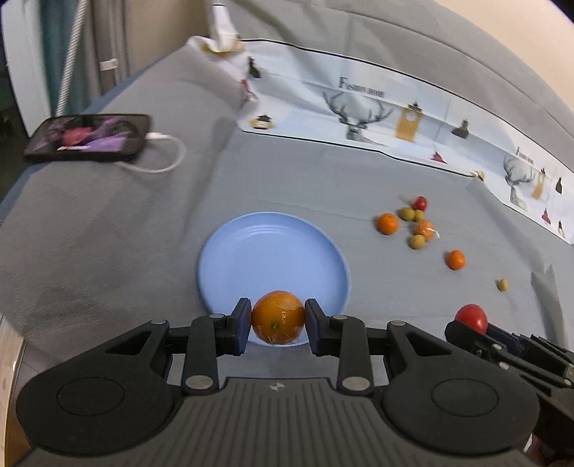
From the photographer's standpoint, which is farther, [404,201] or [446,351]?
[404,201]

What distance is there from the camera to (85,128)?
8.93 inches

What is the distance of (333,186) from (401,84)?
362mm

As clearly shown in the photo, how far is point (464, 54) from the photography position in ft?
1.45

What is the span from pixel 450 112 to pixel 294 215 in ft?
1.82

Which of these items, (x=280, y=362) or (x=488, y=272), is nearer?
(x=280, y=362)

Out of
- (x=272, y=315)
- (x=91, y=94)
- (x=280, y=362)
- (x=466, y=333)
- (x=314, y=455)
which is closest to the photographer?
(x=314, y=455)

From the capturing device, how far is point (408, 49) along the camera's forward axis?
47.8 cm

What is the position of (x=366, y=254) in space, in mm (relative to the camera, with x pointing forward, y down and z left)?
(422, 23, -142)

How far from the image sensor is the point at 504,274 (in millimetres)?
446

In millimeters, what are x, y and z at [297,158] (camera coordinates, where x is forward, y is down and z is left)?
(532, -168, -36)

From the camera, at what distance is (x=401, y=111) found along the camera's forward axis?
599mm

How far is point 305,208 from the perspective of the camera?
0.46 meters

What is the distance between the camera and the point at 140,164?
0.25 metres

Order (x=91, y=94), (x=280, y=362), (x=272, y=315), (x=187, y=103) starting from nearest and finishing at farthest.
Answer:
1. (x=272, y=315)
2. (x=280, y=362)
3. (x=187, y=103)
4. (x=91, y=94)

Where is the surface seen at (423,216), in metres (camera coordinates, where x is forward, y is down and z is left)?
(0.478, -0.046, -0.288)

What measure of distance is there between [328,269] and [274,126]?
38.2 centimetres

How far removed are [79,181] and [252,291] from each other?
0.24 meters

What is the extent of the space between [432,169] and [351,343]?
0.66 m

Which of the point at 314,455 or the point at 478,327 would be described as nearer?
the point at 314,455

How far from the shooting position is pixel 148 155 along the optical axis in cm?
25.9

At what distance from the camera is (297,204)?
458 millimetres

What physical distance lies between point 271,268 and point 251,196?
0.468 ft
